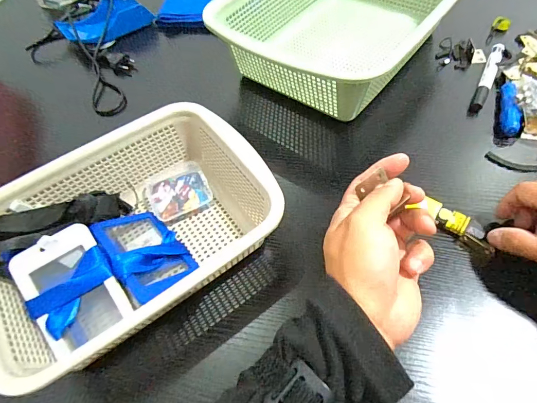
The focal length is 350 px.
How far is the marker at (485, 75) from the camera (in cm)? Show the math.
Edges: (501, 43), (473, 115)
Physical size parallel to the image plane ≈ 10.8 cm
Size in pixels = √((501 − 473)² + (115 − 43)²) = 77 px
Depth = focal length × physical size / size in pixels = 350 × 10.8 / 77 = 49.1 cm
